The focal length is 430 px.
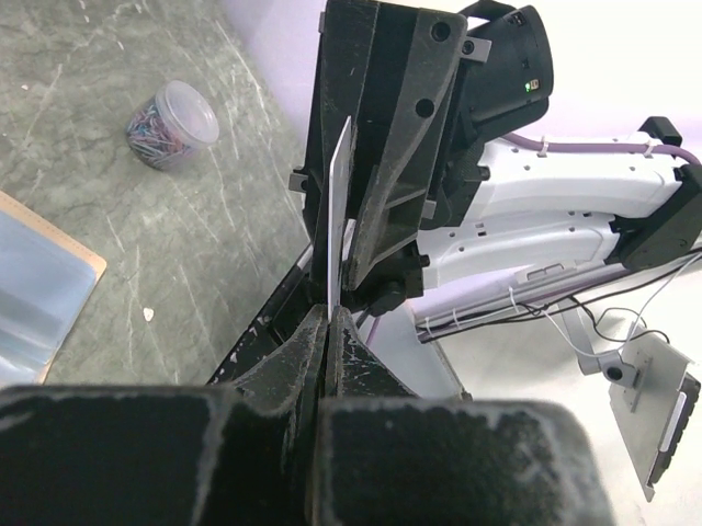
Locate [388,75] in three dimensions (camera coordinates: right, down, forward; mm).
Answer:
(17, -82, 183)

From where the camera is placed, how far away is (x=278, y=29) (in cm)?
66.0

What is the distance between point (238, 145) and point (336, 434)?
0.527 m

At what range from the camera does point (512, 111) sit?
274 mm

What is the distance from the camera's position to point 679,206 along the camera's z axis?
35.5 centimetres

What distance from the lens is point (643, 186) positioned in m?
0.354

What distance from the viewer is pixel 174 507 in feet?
0.094

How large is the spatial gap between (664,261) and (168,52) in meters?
0.557

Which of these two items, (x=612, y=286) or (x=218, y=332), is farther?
(x=612, y=286)

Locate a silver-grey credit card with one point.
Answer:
[341, 197]

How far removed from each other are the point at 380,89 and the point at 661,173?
0.298m

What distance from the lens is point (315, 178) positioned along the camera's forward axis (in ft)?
0.714

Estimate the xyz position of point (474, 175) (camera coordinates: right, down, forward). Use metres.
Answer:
(0.093, -0.067, 0.320)

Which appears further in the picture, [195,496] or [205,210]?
[205,210]

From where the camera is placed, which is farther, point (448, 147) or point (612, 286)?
point (612, 286)

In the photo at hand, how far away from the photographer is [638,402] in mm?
729

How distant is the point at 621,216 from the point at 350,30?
334mm

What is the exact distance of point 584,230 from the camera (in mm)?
411
